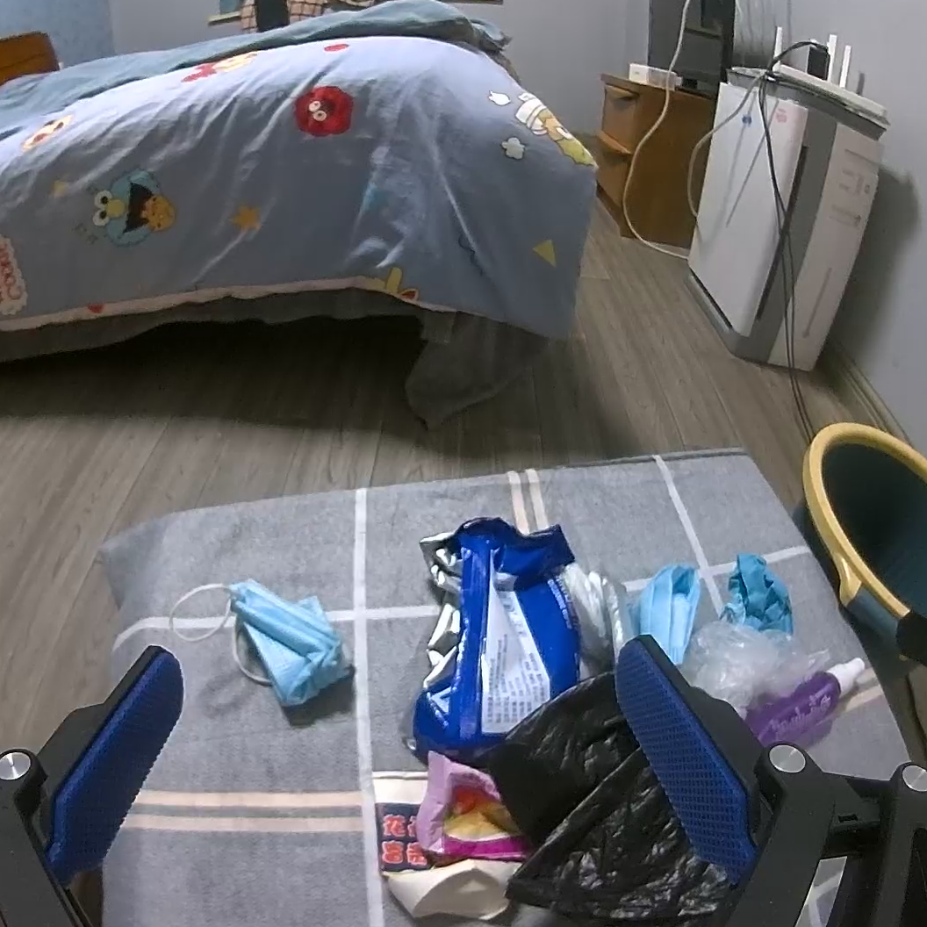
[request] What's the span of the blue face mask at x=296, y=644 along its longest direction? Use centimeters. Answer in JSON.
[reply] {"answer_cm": 6.8}
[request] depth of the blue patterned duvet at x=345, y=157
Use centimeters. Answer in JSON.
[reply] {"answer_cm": 58.3}
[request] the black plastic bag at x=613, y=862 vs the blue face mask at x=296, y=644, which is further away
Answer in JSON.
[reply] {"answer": "blue face mask"}
